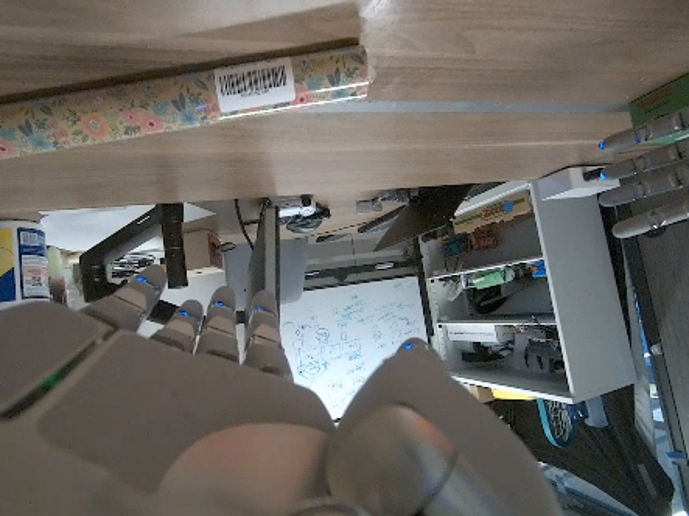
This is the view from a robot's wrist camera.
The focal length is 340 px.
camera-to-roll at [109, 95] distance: 0.25 m
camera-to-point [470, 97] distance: 0.42 m
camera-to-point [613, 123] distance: 0.59 m
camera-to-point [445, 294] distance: 2.48 m
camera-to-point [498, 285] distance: 2.27 m
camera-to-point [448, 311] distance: 2.48 m
